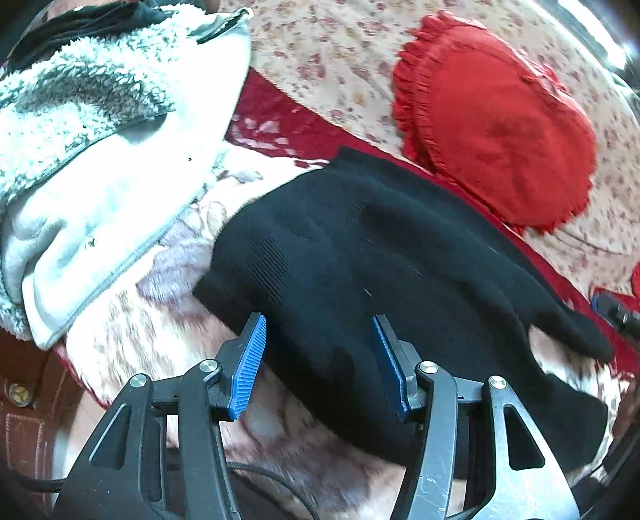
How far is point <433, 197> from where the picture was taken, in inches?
9 inches
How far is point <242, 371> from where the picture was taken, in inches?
3 inches
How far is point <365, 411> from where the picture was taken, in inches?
4 inches
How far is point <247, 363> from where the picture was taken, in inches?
3 inches
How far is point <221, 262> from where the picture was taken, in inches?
5 inches
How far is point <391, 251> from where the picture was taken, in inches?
7 inches
